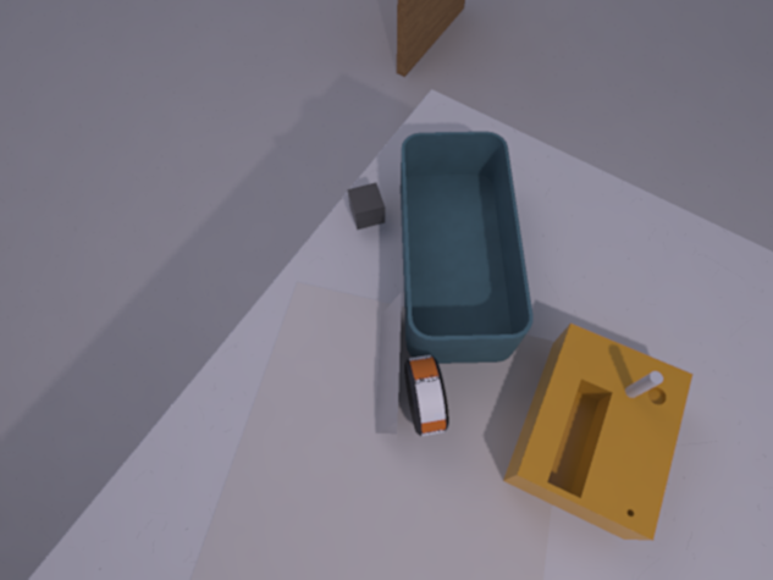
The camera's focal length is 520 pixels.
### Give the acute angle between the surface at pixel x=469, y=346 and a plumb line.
0°

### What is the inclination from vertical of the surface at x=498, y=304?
90°

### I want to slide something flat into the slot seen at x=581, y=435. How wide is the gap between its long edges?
34 millimeters

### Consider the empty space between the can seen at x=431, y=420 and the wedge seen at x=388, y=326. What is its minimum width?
6 millimeters

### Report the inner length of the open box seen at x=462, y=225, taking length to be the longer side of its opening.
275 millimeters

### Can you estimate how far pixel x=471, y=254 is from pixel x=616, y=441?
288 millimeters

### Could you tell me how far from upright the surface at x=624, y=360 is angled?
90°

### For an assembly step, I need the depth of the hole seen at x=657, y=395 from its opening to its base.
9 millimeters

